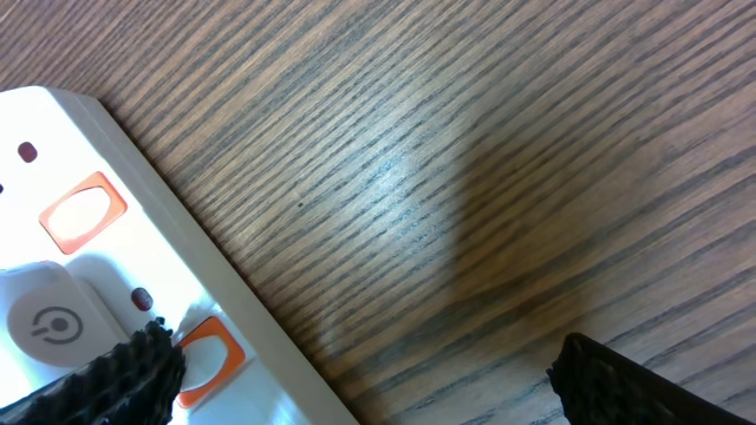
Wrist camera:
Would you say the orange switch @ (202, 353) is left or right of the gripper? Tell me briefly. Left, no doubt.
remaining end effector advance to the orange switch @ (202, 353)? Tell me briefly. Approx. 0.8 cm.
